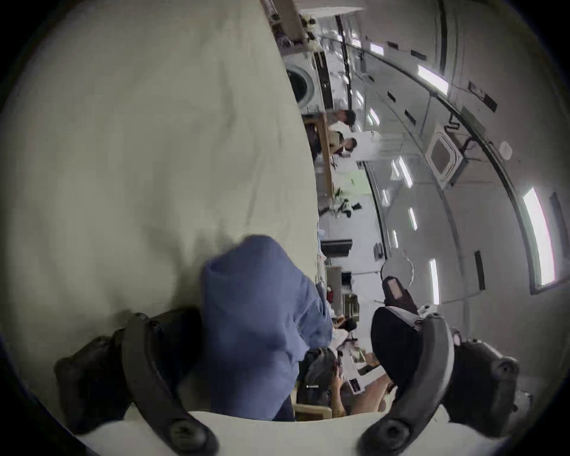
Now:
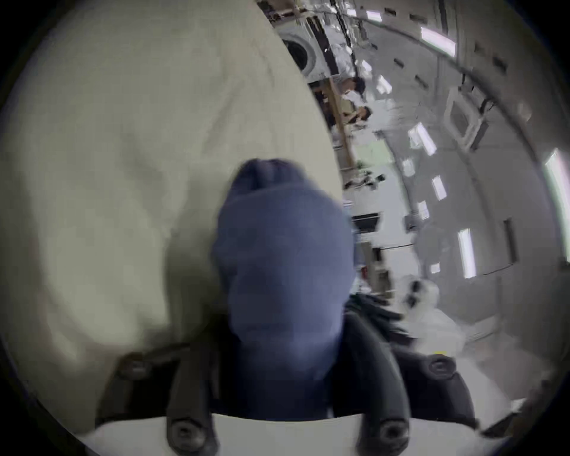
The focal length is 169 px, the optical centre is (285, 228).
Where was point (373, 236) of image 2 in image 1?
[344, 261]
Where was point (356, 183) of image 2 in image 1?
[333, 210]
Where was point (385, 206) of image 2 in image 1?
[358, 233]
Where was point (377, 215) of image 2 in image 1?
[350, 242]
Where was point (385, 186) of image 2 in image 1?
[360, 215]
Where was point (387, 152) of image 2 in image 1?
[366, 182]
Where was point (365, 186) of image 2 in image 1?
[341, 213]
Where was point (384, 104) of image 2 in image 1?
[370, 136]
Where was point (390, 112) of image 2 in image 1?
[375, 144]
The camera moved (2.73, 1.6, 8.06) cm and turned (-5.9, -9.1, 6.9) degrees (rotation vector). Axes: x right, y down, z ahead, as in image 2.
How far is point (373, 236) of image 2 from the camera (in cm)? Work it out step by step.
In image 1: (344, 261)
Lens distortion: too large to triangulate
Estimated depth ≈ 516.0 cm
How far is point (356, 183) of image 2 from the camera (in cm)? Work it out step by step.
In image 1: (333, 210)
Lens distortion: too large to triangulate
Estimated depth ≈ 405.1 cm
